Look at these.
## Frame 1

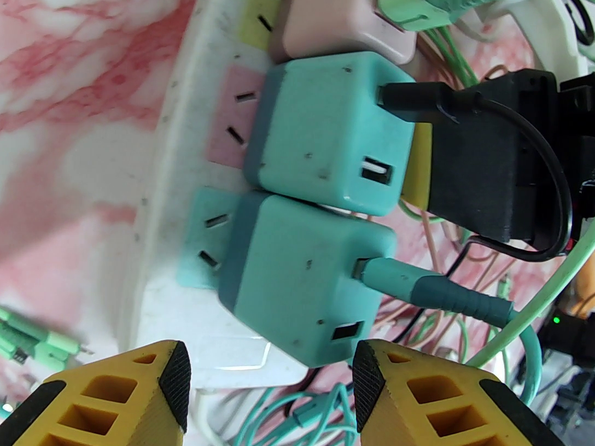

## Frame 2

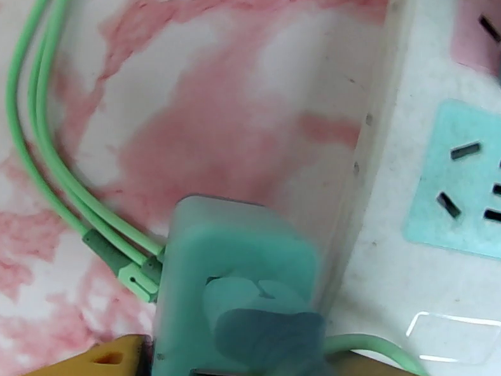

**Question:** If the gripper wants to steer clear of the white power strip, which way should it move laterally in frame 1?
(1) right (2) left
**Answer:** (1) right

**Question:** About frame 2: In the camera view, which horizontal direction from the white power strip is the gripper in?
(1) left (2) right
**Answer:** (1) left

